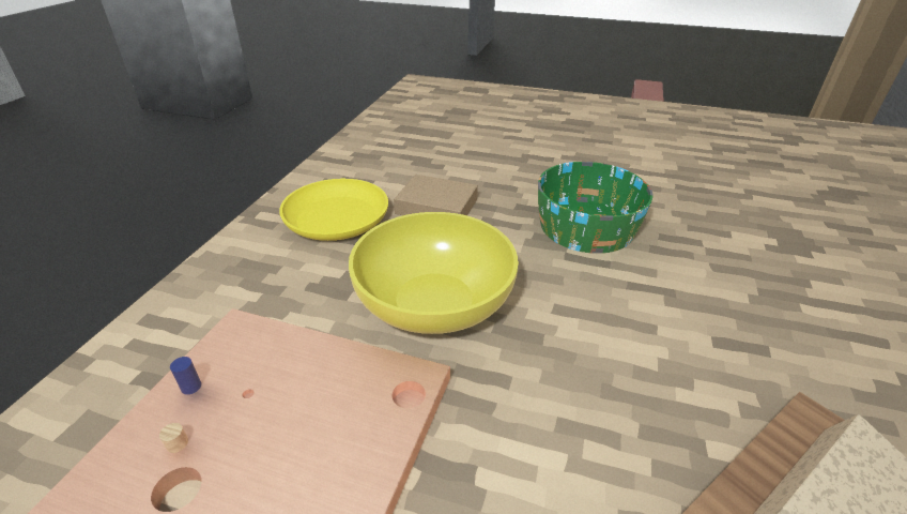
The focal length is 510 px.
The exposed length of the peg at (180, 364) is 0.9 inches.
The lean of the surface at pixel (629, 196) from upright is 10°.
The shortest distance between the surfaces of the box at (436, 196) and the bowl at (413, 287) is 1.9 inches.
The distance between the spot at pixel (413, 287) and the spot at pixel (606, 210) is 9.2 inches.
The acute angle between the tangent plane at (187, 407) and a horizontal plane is 0°.
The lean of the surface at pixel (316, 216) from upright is 90°.
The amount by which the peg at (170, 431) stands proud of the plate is 0.5 inches.
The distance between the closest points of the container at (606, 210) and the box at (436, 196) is 2.7 inches.
